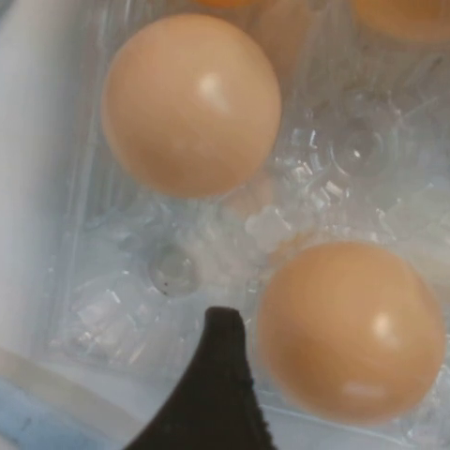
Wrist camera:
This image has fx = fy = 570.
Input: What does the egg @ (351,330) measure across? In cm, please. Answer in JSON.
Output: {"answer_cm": 4.5}
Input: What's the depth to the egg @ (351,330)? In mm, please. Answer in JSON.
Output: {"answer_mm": 130}
